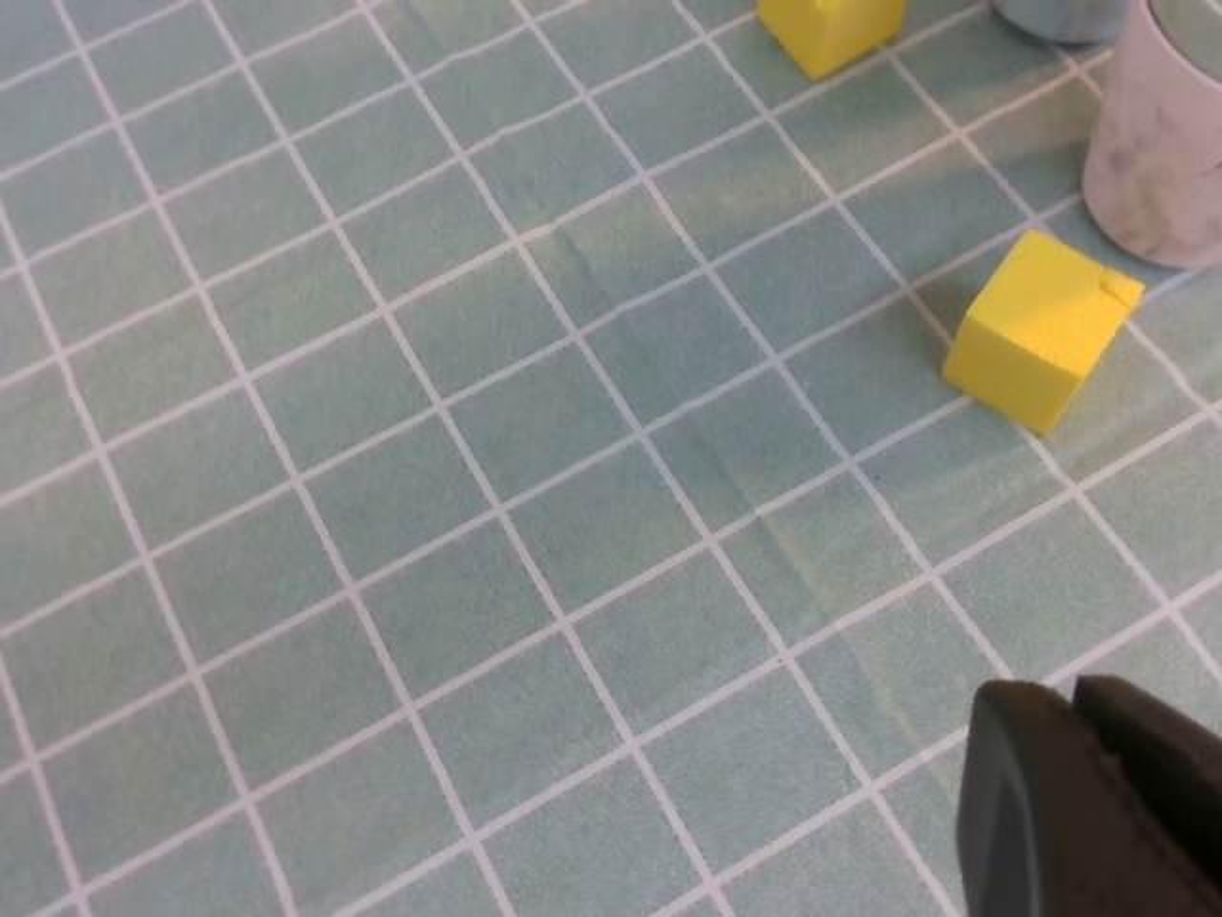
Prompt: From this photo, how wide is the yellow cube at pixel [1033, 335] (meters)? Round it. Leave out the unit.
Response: 0.03

